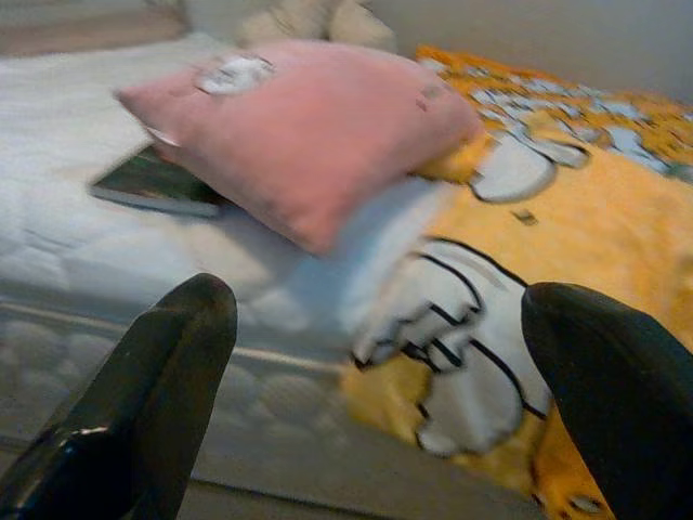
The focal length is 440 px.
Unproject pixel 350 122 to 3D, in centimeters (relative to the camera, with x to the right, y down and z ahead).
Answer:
(0.3, -12.5, 40.8)

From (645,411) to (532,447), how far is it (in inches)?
14.55

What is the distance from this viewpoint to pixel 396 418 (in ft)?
1.293

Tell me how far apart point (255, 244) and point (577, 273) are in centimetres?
30.5

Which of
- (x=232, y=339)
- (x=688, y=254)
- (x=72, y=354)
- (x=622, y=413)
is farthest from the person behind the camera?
(x=72, y=354)

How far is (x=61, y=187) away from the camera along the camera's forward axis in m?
0.472

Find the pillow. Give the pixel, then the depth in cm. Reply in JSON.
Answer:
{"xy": [304, 130], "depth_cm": 38.1}

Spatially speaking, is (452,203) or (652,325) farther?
(452,203)

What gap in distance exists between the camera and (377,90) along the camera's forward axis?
1.478ft

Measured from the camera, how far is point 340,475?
1.582 ft

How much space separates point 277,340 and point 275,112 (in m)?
0.208

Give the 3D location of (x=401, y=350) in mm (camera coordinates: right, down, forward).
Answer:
(47, 82, 386)

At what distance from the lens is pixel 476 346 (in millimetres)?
379

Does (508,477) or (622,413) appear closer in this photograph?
(622,413)

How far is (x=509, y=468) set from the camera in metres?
0.394

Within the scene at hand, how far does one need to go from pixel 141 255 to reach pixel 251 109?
0.175m

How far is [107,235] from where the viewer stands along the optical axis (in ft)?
1.413

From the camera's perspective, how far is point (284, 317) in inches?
15.95
